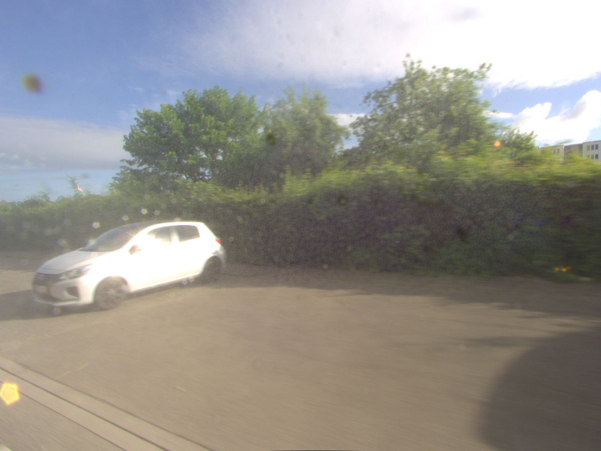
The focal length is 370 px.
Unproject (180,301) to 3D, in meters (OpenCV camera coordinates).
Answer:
(-2.22, 1.35, 6.89)

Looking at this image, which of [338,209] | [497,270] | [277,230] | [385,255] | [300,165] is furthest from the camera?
[300,165]

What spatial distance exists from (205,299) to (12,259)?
1521 centimetres

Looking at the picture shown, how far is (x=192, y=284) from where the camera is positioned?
875 centimetres

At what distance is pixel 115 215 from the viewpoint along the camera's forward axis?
50.8ft

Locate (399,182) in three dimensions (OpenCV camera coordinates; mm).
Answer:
(2446, -1018, 9045)

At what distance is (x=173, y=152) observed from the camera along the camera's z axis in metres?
22.5

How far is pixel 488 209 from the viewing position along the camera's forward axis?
7.71 meters

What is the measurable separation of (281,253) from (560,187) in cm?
670

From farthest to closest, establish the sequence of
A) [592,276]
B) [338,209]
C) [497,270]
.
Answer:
[338,209] → [497,270] → [592,276]

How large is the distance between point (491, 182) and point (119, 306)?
782 centimetres

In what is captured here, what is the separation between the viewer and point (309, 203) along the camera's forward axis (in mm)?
9872

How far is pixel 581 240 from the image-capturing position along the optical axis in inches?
266

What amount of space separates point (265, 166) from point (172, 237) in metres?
9.35

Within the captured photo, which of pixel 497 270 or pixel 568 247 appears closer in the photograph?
pixel 568 247

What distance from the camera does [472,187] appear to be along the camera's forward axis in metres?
7.88

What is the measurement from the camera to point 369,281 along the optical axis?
7.60m

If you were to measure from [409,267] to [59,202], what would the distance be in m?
20.8

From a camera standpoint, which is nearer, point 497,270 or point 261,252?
point 497,270

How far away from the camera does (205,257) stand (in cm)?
862

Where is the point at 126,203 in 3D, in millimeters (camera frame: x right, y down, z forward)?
(-7112, -857, 15387)

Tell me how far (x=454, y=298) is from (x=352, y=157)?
39.8 feet

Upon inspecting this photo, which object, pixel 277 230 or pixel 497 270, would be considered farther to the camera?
pixel 277 230
